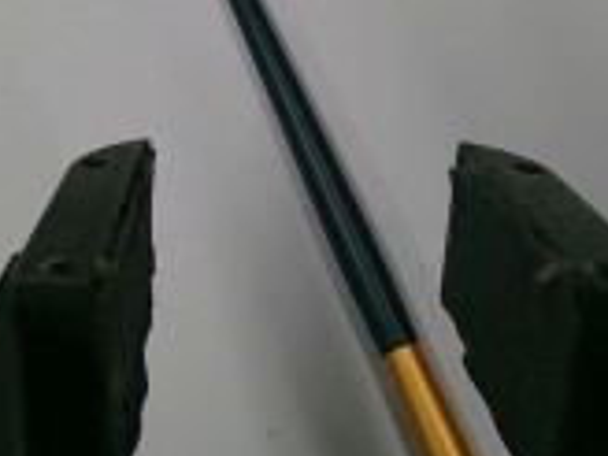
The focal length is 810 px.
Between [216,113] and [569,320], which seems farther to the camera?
[216,113]

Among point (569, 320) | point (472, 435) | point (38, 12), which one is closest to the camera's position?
point (569, 320)

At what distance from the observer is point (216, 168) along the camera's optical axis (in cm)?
16.0

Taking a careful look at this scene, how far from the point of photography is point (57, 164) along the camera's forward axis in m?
0.160

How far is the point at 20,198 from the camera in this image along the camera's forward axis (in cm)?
15.8

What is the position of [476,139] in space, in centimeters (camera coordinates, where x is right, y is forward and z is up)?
(3.4, 16.3, 1.8)

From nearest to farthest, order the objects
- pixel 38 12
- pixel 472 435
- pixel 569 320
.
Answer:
1. pixel 569 320
2. pixel 472 435
3. pixel 38 12

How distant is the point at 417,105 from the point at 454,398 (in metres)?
0.057

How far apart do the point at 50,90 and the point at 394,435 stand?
9.6 cm

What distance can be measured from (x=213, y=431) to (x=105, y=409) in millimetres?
75

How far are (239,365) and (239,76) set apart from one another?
0.194 feet

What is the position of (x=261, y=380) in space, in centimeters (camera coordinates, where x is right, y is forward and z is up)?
(-0.8, 14.9, -2.7)

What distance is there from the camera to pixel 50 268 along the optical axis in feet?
0.240

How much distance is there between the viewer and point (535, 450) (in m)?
0.082

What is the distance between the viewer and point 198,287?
0.154 meters

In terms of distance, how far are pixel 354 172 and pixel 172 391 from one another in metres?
0.054

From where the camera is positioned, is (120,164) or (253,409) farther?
(253,409)

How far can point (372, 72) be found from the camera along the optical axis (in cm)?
16.7

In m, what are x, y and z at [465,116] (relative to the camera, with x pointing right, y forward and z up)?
(0.032, 0.165, 0.023)

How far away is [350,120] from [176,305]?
0.051 m

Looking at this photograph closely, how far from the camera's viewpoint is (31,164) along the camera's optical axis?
0.525 ft

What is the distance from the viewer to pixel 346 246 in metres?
0.152

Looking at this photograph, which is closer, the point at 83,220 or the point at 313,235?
the point at 83,220
